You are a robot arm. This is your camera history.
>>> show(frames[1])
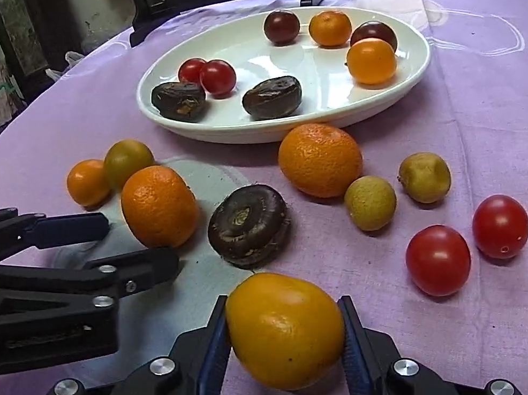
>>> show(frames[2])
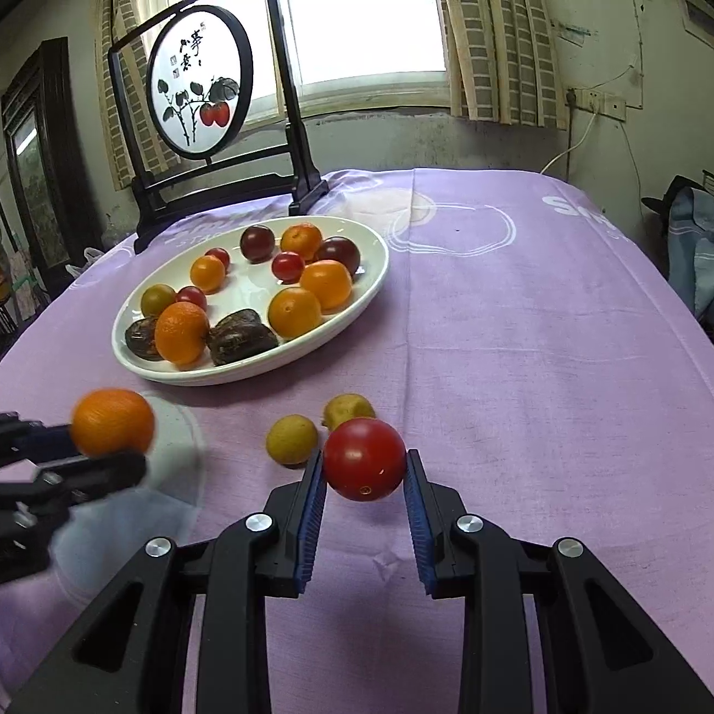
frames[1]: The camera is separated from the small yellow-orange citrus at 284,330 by 4 in.
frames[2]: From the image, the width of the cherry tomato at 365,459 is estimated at 1 in.
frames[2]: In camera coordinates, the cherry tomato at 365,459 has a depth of 4 in.
